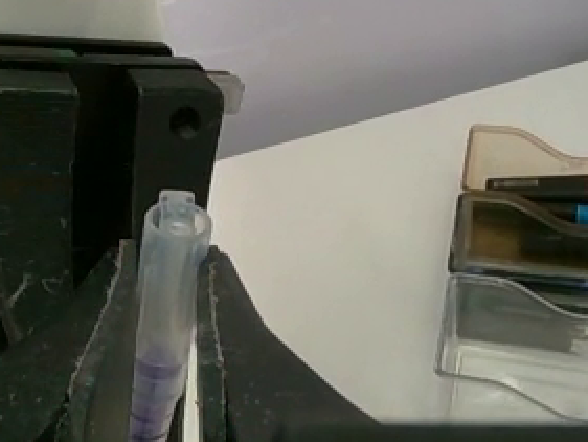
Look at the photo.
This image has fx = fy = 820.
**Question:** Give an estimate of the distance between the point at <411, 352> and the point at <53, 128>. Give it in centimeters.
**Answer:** I get 40.3 cm.

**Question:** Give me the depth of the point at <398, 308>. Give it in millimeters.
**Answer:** Approximately 559 mm.

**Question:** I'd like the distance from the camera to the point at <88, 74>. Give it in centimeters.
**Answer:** Roughly 17.3 cm from the viewpoint.

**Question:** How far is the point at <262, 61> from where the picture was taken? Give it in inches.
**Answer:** It's roughly 29.8 in from the lens.

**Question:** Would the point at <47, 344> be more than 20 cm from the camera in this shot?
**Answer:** No

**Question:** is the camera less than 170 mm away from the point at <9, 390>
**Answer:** Yes

